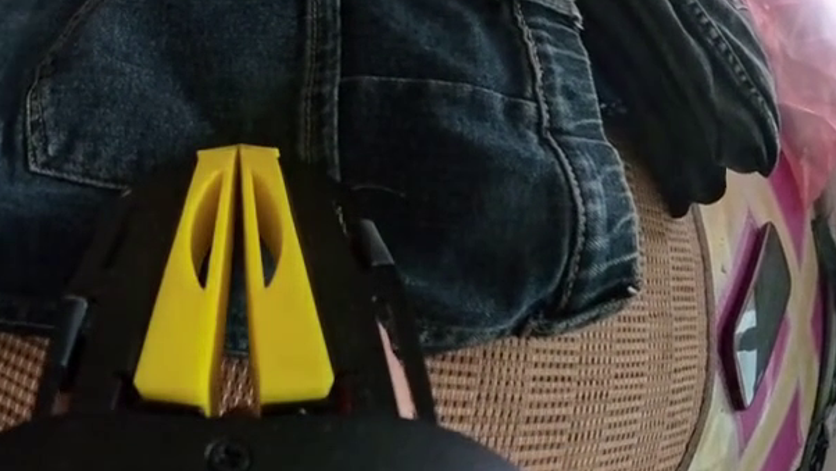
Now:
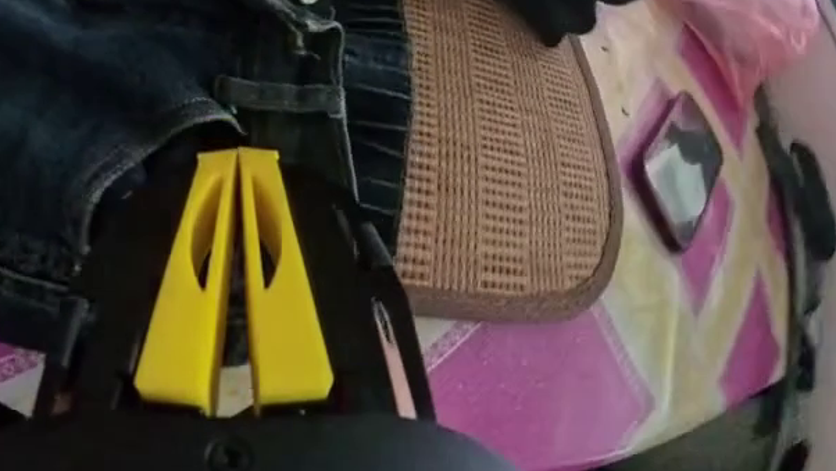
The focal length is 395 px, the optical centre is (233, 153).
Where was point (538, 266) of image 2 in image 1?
out of view
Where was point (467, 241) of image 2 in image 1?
out of view
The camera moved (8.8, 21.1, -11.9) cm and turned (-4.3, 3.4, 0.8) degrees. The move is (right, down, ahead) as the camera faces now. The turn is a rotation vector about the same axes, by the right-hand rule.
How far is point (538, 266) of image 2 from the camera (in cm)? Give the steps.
Same point in image 1: out of view, so can't triangulate
Depth ≈ 35.3 cm
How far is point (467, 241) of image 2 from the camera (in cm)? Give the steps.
Same point in image 1: out of view, so can't triangulate
Depth ≈ 36.5 cm
